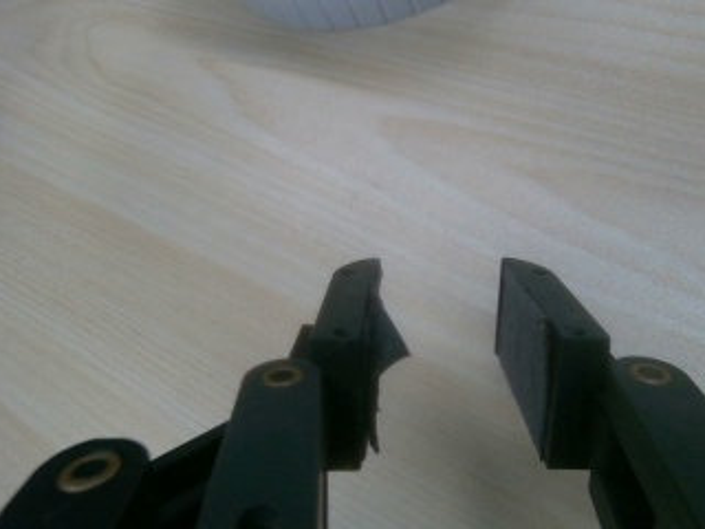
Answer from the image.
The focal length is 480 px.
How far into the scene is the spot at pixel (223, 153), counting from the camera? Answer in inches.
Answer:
6.9 in
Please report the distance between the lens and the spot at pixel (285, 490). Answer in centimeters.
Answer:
5.1 cm
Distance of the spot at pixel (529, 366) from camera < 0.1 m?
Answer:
yes
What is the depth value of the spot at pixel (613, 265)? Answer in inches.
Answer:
4.7 in
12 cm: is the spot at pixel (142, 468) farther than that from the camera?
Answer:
no
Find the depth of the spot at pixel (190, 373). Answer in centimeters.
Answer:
15.9 cm
